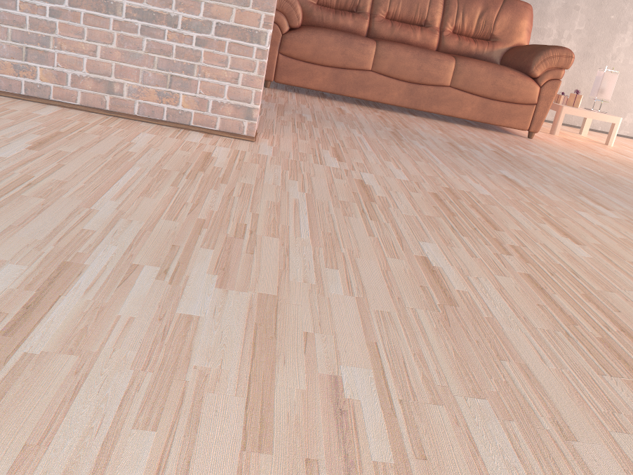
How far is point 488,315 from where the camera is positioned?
1255 millimetres

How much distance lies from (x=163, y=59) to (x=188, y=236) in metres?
1.22

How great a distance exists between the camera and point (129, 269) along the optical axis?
1141mm

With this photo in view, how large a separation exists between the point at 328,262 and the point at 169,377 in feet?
1.92

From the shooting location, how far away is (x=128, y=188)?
5.21 ft

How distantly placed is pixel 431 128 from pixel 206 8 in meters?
1.99

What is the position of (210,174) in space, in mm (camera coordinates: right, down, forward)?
(-318, -189, 1868)

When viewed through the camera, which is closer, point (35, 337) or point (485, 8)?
point (35, 337)

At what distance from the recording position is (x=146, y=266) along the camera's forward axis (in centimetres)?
117

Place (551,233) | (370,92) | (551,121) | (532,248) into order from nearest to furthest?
1. (532,248)
2. (551,233)
3. (370,92)
4. (551,121)

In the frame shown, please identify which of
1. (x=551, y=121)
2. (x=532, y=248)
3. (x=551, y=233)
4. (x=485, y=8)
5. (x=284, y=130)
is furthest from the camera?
(x=551, y=121)

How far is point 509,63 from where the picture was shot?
185 inches

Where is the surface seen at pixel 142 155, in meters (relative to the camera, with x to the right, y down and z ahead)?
(-0.54, -0.25, 1.92)

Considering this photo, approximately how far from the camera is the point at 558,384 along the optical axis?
3.39 feet

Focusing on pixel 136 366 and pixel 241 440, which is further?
pixel 136 366

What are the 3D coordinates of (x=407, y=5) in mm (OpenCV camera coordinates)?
(697, -1781, 4768)

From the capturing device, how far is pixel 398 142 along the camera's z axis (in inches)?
123

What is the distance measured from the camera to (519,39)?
4888mm

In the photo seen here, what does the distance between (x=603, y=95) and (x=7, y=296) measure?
5230mm

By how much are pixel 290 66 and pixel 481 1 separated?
1.75 m

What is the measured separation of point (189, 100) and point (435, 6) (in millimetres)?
3054

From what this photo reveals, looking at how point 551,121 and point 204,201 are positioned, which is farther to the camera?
point 551,121

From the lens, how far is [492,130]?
178 inches
